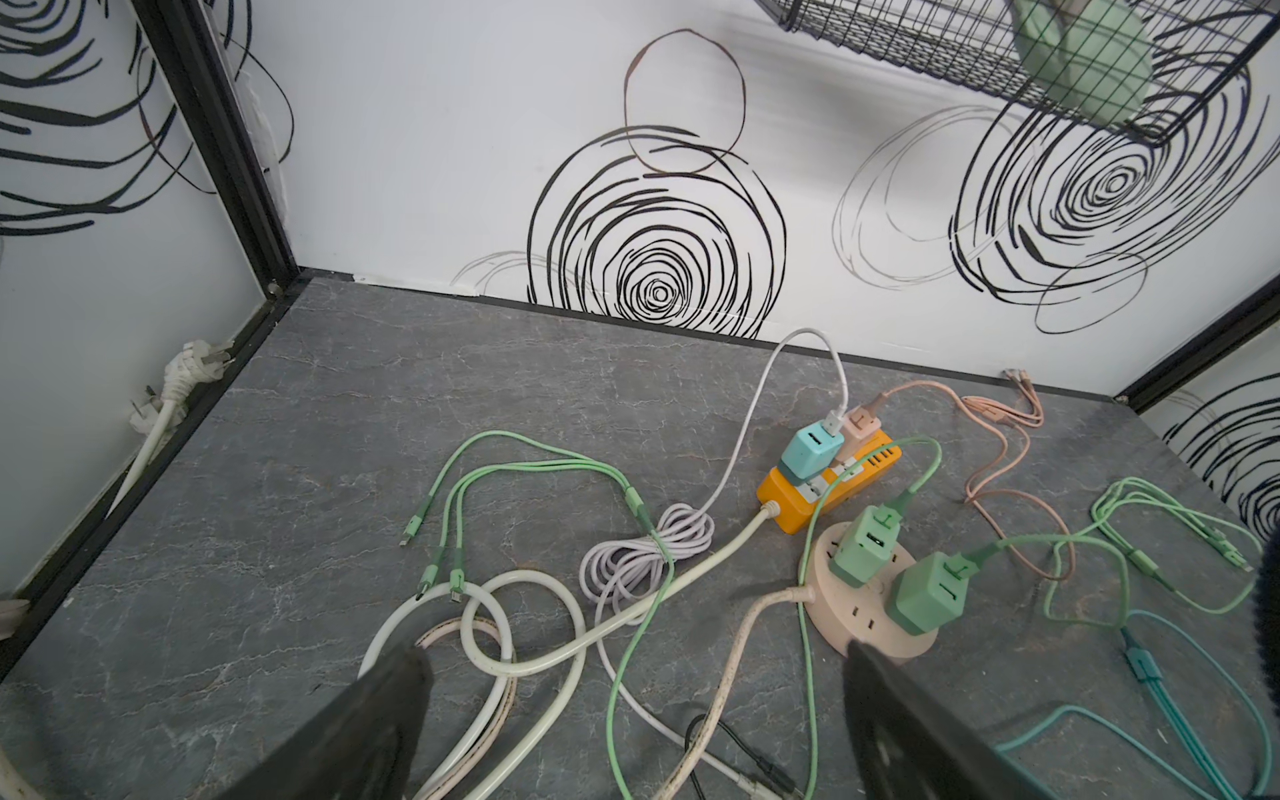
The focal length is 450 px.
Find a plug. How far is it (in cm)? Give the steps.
Location: (864, 554)
Edges: (846, 583), (890, 508)
Span in the image = √((890 − 846)² + (583 − 508)²) = 87 px
Actual span ≈ 6.3 cm
Depth = focal length × actual span / span in the image = 450 × 6.3 / 87 = 32.6 cm
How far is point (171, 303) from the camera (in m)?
0.39
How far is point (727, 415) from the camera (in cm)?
47.7
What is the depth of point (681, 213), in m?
0.51
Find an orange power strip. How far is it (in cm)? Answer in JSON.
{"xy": [775, 490], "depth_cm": 39.4}
